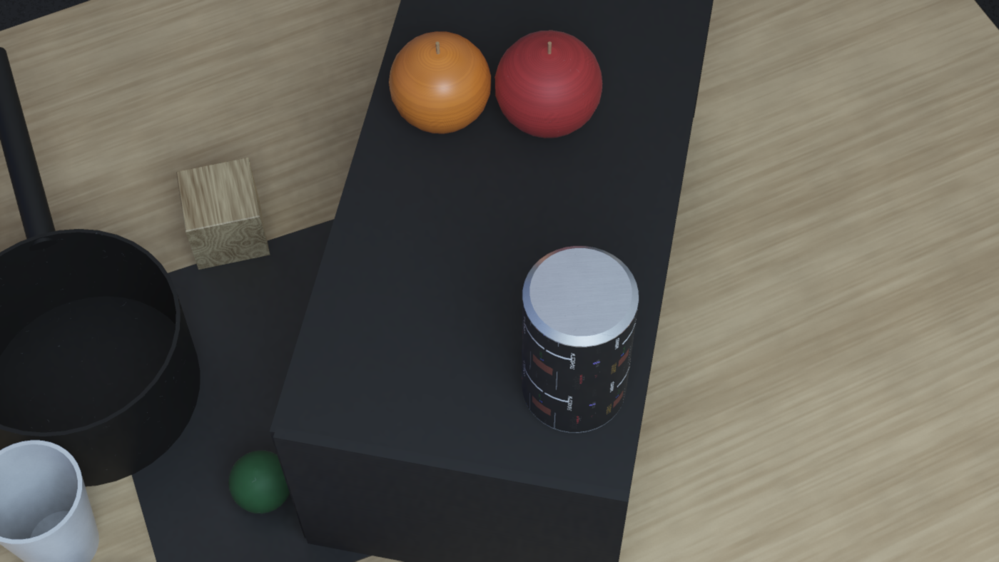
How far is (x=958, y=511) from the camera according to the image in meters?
1.122

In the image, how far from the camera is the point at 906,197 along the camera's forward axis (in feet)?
4.144

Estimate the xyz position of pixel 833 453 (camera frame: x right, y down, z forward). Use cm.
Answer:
(25.1, 12.9, 114.7)

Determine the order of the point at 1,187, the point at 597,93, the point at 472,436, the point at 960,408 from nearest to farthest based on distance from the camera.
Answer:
the point at 472,436 → the point at 597,93 → the point at 960,408 → the point at 1,187

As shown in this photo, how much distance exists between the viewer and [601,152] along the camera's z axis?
1.063m

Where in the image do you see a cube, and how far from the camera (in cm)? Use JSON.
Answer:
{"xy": [222, 213], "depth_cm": 119.0}

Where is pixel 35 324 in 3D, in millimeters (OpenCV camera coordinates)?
(-365, 35, 1203)

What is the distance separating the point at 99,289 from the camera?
1.206 meters

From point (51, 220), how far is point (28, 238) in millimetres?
24

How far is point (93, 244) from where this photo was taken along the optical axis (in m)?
1.152

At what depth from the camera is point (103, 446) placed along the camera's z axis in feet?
3.565

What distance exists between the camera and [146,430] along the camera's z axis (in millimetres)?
1105

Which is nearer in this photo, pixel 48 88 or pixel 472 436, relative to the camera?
pixel 472 436

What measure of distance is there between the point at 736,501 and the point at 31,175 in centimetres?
58.2

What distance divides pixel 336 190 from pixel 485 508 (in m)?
0.385

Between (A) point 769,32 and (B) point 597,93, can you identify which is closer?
(B) point 597,93

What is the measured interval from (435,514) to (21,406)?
363mm

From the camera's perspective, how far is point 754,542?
1.111 metres

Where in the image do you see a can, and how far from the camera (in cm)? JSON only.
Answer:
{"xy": [577, 337], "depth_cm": 85.1}
